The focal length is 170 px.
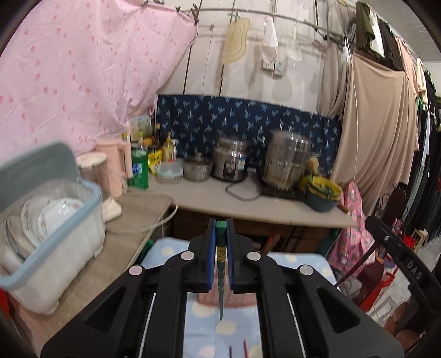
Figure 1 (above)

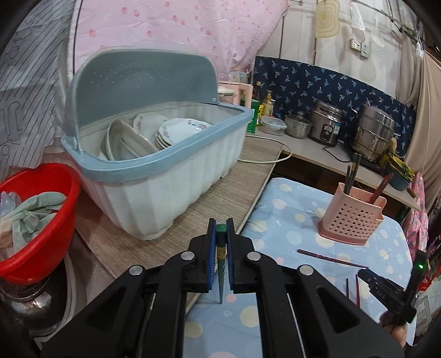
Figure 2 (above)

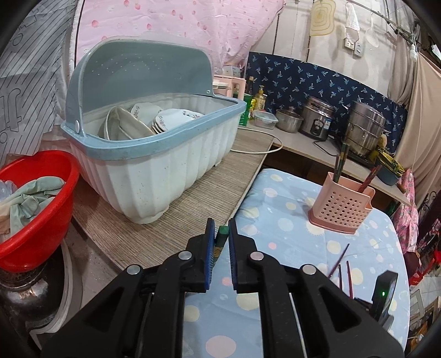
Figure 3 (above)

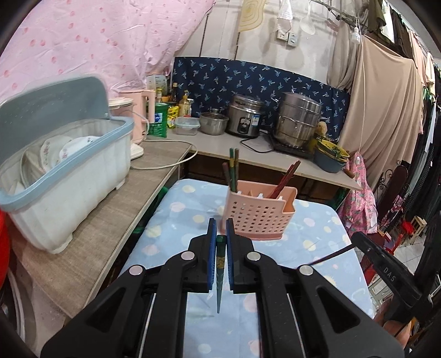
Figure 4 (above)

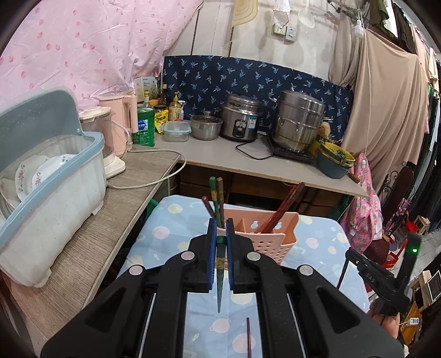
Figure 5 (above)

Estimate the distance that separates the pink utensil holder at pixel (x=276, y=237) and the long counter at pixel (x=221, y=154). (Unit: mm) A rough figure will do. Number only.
572
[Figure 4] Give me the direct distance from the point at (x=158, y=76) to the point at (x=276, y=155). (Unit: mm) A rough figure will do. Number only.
985
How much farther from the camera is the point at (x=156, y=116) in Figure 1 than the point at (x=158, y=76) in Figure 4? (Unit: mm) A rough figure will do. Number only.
205
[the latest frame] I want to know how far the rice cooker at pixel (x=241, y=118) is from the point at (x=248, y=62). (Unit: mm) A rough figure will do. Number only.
462
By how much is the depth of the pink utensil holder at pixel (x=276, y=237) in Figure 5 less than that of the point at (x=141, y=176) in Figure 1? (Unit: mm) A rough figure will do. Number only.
476
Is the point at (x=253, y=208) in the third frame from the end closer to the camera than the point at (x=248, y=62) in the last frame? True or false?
true
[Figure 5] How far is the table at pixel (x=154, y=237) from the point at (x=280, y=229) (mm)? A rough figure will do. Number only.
326
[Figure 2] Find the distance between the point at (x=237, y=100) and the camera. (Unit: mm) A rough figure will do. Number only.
679
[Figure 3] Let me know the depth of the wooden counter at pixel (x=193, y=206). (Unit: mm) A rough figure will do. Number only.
350
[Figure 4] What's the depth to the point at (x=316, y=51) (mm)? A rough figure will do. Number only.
959
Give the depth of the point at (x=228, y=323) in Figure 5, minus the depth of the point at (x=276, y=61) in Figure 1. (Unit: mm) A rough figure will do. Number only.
-776
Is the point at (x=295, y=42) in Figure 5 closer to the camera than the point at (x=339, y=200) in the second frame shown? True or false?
false
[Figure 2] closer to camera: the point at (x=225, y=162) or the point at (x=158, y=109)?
point at (x=225, y=162)
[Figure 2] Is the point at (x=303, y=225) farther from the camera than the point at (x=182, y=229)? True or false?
true
